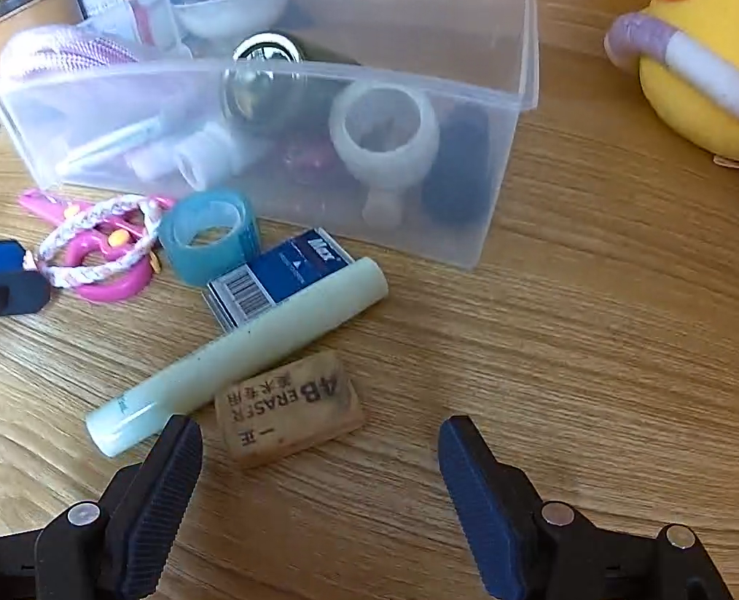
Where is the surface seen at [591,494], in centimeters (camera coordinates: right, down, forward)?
(6.8, 5.6, 11.4)

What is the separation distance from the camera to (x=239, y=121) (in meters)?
0.143

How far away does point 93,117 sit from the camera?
160 mm

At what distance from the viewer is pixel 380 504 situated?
11.5 centimetres

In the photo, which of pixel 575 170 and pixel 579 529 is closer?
pixel 579 529

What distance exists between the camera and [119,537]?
0.203 ft

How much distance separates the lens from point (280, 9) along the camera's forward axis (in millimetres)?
249

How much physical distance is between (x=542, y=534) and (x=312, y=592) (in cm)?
6.4

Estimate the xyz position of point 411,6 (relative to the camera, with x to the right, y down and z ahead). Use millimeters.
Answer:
(29, -172, 224)

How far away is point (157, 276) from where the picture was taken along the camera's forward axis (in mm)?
168

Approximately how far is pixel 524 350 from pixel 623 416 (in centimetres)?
4.2

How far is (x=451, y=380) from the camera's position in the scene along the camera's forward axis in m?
0.139

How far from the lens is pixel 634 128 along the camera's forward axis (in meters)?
0.241

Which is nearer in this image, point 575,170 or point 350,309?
point 350,309

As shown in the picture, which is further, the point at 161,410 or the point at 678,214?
the point at 678,214

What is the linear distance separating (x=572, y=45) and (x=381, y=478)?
0.375 meters

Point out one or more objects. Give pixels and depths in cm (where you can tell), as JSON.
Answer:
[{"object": "blue staple box", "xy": [282, 274], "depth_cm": 15.8}, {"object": "teal tape roll", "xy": [209, 231]}, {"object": "pale green tube", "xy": [246, 347], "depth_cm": 12.9}, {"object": "clear plastic bin", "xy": [501, 48]}, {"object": "pink-white braided band", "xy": [84, 231]}, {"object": "tan eraser", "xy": [290, 413], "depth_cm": 12.0}]

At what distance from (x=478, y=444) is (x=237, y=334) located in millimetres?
77
